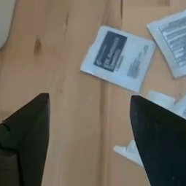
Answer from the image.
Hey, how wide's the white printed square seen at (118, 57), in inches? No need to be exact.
2 inches.

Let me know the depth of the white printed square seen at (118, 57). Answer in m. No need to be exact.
0.22 metres.

